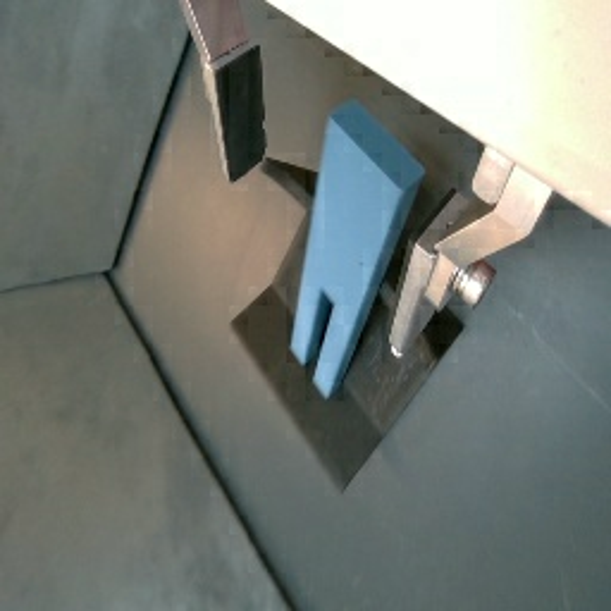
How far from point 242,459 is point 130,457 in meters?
0.11

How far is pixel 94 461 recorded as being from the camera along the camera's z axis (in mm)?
350

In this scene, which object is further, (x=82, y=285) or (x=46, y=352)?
(x=82, y=285)

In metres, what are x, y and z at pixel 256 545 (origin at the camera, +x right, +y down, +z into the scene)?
(-0.038, 0.163, 0.335)

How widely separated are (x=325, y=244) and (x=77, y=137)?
0.961 feet

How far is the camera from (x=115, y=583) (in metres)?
0.32

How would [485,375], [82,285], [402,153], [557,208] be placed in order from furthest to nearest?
[82,285], [485,375], [557,208], [402,153]

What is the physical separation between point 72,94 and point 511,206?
375mm

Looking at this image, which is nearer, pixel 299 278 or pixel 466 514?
pixel 466 514

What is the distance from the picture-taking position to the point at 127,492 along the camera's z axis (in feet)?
1.12

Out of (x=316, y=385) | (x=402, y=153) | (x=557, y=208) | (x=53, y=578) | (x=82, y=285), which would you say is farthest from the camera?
(x=82, y=285)

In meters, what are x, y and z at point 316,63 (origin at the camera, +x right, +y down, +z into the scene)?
(0.013, -0.130, 0.264)

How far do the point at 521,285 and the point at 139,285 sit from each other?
349 millimetres

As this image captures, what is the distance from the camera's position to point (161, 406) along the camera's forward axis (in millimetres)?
369

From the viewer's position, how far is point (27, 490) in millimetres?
342

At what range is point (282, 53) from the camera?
278 mm

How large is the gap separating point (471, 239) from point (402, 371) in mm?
153

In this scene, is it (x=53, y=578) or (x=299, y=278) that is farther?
(x=53, y=578)

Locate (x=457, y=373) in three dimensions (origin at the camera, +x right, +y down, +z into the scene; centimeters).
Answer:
(9.9, 3.2, 23.2)

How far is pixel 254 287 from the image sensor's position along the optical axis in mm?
312

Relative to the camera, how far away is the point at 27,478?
346 mm

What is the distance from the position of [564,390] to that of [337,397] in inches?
5.26

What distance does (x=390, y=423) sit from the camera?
9.88 inches
